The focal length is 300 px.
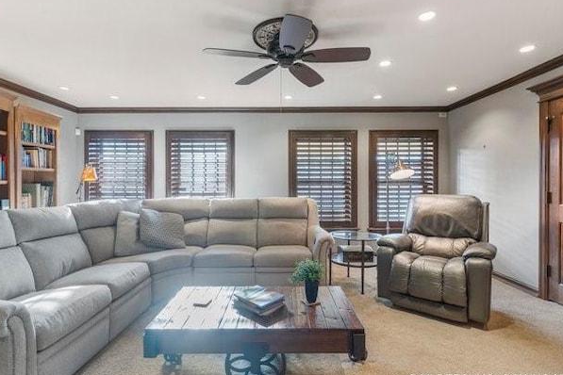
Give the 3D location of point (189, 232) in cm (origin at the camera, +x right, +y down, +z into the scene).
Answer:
(-116, 56, 379)

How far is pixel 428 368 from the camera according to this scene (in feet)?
6.89

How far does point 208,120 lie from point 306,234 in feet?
8.99

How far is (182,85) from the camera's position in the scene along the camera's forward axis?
396cm

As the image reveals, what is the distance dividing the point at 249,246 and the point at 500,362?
2556mm

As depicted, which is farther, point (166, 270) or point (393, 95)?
point (393, 95)

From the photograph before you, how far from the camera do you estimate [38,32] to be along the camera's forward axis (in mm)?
2562

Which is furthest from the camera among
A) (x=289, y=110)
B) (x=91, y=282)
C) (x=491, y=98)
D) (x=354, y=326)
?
(x=289, y=110)

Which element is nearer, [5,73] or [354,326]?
[354,326]

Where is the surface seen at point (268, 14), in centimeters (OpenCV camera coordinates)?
(-10, -131, 232)

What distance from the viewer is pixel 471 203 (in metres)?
3.24

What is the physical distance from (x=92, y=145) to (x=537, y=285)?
6661mm

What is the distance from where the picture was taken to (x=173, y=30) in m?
2.54

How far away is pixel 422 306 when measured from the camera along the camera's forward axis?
291cm

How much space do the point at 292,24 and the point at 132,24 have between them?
1.38 m

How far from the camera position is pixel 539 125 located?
3463 millimetres

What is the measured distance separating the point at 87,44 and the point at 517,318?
4.76 metres

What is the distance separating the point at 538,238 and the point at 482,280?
1470mm

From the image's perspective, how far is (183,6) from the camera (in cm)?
220

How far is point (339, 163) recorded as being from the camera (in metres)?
5.25

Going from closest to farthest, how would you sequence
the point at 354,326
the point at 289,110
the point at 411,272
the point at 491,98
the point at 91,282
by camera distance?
the point at 354,326, the point at 91,282, the point at 411,272, the point at 491,98, the point at 289,110

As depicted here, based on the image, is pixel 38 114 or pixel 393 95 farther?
pixel 393 95

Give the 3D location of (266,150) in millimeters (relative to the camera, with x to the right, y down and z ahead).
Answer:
(-263, -643, 5255)
